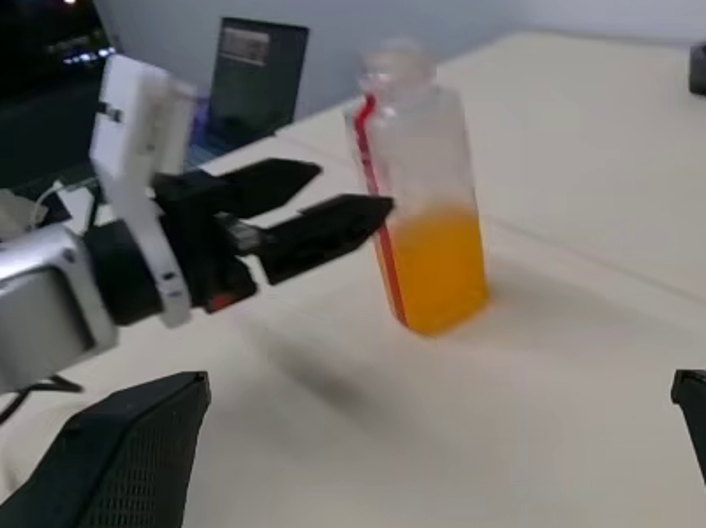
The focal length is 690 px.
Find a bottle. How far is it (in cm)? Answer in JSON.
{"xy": [409, 124], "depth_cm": 34.4}
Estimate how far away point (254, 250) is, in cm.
30.8
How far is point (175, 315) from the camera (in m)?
0.32
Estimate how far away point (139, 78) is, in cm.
27.1
